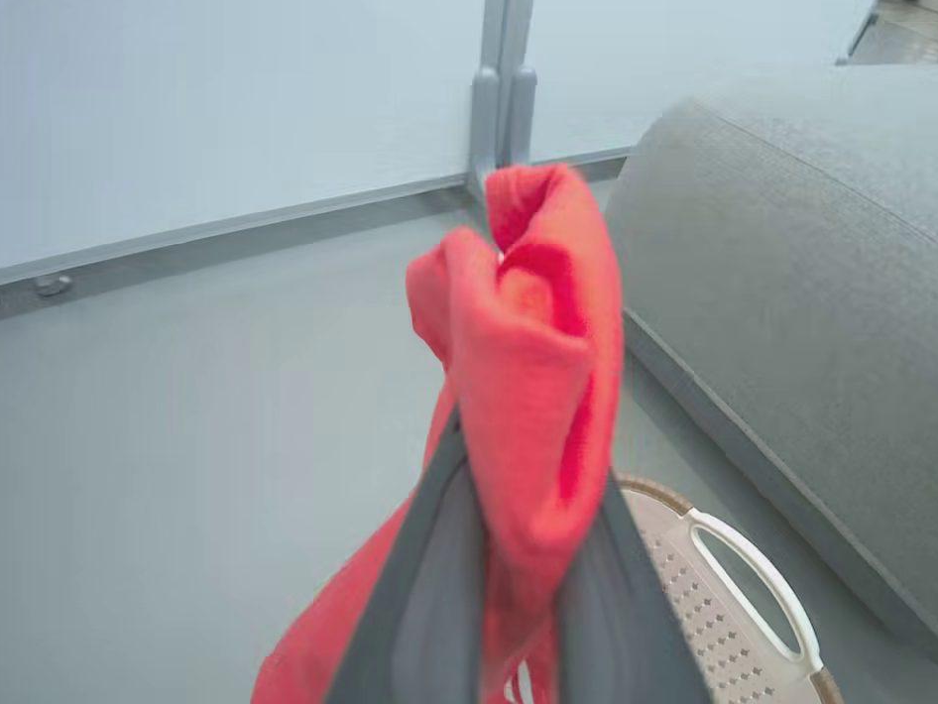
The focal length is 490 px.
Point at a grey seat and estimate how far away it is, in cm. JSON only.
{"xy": [872, 216], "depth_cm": 34.2}
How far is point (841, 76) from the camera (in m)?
0.453
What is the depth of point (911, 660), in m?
0.435
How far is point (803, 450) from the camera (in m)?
0.405
